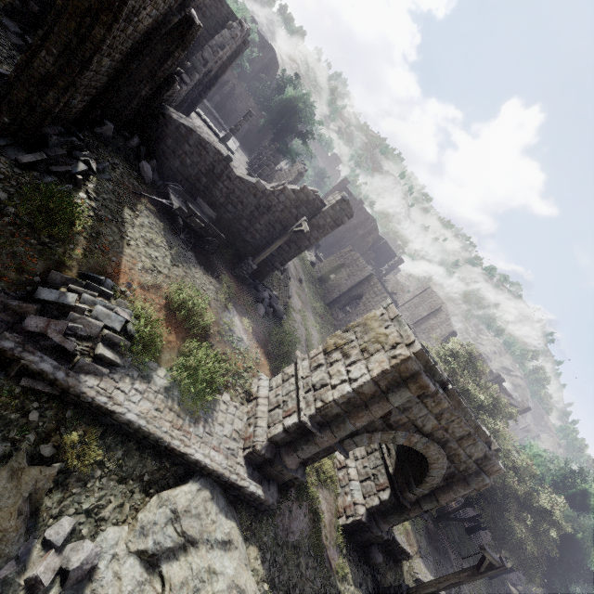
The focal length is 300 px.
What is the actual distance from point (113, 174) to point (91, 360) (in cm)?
763

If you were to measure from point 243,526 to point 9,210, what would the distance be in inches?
388

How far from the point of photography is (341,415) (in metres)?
8.60

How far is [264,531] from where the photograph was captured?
27.8 ft

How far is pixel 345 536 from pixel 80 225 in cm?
1397

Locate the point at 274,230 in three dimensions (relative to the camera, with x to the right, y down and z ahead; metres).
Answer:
(-1.28, -3.75, 16.77)

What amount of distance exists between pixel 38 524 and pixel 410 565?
17.0 meters

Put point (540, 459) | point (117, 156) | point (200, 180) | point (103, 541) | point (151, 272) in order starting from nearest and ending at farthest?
point (103, 541) → point (151, 272) → point (117, 156) → point (200, 180) → point (540, 459)

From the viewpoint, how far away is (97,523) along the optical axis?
581cm

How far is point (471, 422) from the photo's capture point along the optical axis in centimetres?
913

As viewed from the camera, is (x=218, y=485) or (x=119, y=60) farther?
(x=119, y=60)

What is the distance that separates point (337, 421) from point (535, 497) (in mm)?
19562

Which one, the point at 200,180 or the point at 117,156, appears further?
the point at 200,180

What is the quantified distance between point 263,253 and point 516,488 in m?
21.6

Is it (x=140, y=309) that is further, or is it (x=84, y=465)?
(x=140, y=309)

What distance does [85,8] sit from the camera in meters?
6.23

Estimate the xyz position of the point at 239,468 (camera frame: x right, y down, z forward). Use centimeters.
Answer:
(-164, 492, 853)

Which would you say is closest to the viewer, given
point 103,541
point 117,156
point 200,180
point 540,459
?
point 103,541

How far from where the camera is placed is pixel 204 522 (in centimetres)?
710

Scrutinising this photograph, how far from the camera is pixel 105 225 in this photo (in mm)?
9070

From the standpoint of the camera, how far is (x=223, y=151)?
14.5 m

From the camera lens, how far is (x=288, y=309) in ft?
65.7

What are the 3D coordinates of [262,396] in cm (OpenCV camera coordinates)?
(-122, 351, 1044)
